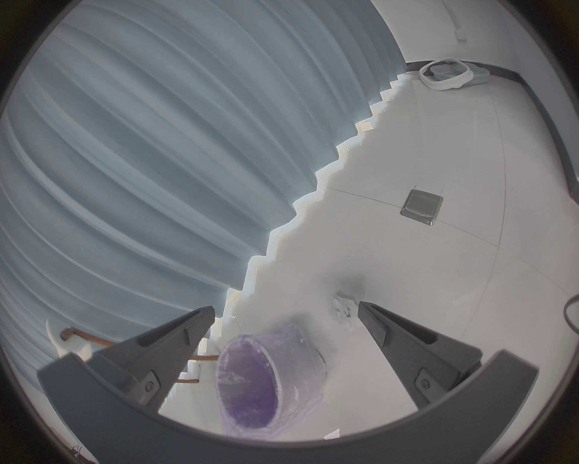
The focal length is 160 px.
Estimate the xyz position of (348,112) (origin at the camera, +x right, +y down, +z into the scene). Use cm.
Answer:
(29.5, -58.6, 62.4)

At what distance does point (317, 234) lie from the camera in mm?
618

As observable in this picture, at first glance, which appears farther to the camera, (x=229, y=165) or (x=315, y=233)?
(x=315, y=233)

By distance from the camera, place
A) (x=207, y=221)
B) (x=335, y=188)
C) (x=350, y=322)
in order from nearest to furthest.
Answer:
(x=350, y=322) → (x=207, y=221) → (x=335, y=188)

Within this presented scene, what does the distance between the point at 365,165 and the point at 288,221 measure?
1.417 ft

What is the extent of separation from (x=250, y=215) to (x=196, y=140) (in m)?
0.360

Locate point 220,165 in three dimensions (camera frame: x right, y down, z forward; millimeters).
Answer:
(-233, -226, 479)

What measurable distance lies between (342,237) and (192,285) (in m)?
0.676

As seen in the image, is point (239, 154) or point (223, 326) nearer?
point (239, 154)

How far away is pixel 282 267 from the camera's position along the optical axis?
25.79 inches

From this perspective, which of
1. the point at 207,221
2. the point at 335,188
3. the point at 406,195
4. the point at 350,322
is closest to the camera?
the point at 350,322

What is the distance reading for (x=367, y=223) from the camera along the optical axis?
0.495m

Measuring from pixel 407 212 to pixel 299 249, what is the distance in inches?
16.66

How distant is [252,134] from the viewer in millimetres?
491

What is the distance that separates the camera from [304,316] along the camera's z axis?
1.612 ft

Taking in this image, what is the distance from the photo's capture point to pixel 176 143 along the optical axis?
15.38 inches

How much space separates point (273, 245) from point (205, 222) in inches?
13.35

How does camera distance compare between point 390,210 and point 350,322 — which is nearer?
point 350,322

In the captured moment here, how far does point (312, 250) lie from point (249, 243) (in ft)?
0.897

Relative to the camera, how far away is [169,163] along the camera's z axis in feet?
1.379

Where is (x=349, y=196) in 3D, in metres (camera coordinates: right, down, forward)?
(0.245, -0.144, 0.594)

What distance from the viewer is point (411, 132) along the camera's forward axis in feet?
1.673

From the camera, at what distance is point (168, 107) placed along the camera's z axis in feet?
1.014
